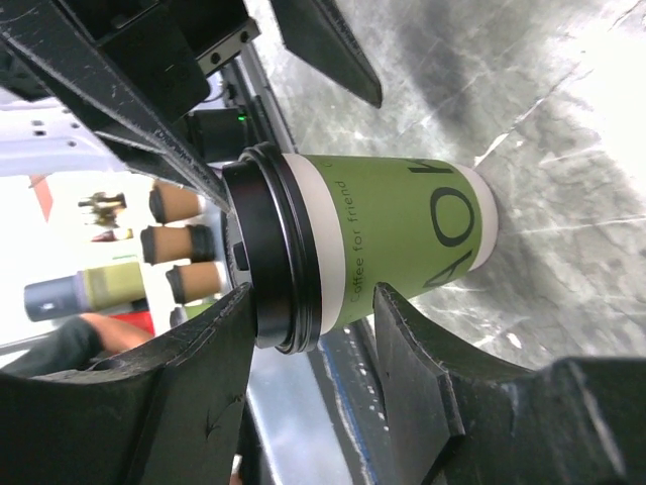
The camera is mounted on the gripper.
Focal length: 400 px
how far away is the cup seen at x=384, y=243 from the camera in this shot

Looks like 15.5 centimetres.

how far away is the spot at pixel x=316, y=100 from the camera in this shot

Looks like 33.8 centimetres.

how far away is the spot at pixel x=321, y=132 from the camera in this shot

Looks like 34.1 centimetres.

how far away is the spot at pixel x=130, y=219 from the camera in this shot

Looks like 260.4 centimetres.

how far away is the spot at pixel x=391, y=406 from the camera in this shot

Looks like 10.6 centimetres.

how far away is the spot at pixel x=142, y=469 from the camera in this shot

Looks like 6.3 centimetres.

